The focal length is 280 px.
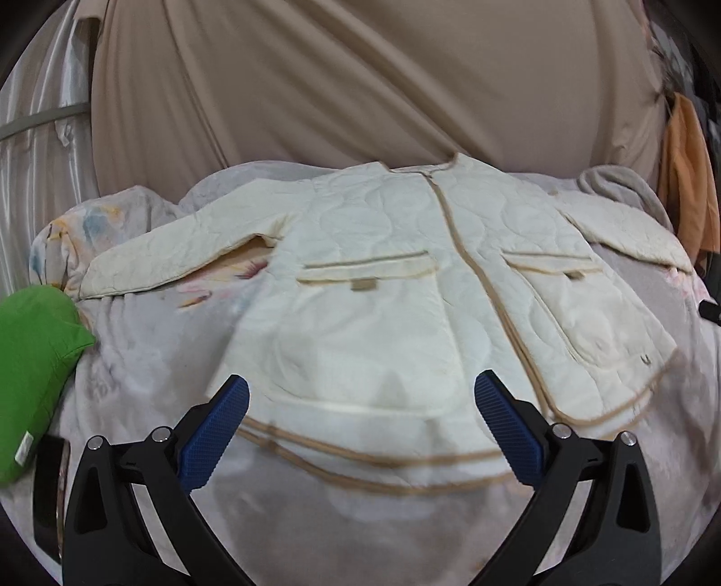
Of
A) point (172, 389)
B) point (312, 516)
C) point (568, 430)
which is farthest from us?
point (172, 389)

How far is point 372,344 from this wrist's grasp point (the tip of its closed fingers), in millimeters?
89

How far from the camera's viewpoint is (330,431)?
0.17 metres

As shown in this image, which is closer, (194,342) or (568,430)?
(568,430)

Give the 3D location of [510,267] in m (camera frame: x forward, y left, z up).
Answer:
(0.307, -0.184, 0.032)

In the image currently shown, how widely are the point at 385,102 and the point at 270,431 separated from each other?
574 mm

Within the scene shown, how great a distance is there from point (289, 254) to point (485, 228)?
281 mm

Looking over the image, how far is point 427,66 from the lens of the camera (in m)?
0.40

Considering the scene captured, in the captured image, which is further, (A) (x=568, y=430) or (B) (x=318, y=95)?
(B) (x=318, y=95)

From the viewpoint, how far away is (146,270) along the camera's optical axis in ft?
1.20

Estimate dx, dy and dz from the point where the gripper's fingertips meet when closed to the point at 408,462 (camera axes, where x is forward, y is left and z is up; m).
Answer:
(0.021, -0.030, -0.073)

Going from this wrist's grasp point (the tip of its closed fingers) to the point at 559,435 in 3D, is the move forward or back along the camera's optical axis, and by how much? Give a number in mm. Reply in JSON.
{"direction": "back", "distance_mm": 72}

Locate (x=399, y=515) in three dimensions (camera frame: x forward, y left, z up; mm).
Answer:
(134, -25, -140)

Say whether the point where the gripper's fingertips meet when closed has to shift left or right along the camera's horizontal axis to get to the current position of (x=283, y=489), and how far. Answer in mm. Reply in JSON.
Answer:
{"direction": "left", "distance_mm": 52}

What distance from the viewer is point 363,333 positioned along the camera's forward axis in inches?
9.02

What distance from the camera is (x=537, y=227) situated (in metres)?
0.36

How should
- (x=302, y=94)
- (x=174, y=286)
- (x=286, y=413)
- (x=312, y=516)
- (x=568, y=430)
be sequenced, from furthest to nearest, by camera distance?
(x=302, y=94)
(x=174, y=286)
(x=286, y=413)
(x=312, y=516)
(x=568, y=430)

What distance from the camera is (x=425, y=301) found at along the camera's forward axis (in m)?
0.26

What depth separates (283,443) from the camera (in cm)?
16.9

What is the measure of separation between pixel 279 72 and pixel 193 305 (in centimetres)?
46.9

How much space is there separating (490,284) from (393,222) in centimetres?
17.4

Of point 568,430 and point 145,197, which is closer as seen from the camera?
point 568,430

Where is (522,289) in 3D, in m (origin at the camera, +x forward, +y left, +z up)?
(0.269, -0.178, 0.004)

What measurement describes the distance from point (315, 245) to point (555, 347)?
0.30 metres

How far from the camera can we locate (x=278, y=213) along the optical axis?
0.40 m

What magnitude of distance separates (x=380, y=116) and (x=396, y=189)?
0.19 m

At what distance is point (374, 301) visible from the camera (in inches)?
10.41
